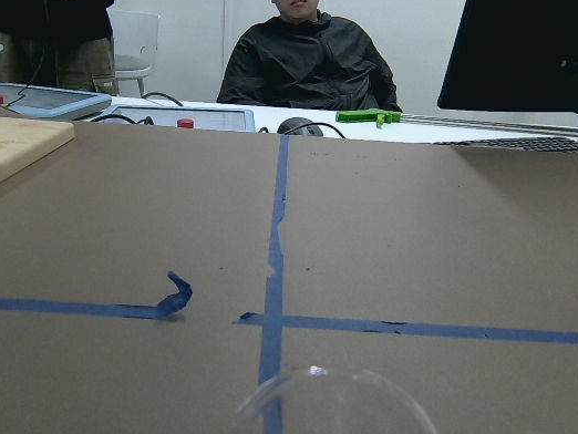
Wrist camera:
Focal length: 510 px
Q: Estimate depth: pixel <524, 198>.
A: 48.7 centimetres.
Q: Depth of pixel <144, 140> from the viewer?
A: 57.5 centimetres.
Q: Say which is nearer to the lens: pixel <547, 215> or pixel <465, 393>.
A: Pixel <465, 393>.
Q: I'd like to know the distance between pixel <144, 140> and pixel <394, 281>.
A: 36.3 centimetres.
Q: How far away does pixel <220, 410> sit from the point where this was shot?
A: 21.6 centimetres.
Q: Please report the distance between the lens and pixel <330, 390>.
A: 23.0 centimetres.
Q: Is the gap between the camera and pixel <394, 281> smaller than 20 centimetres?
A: No.
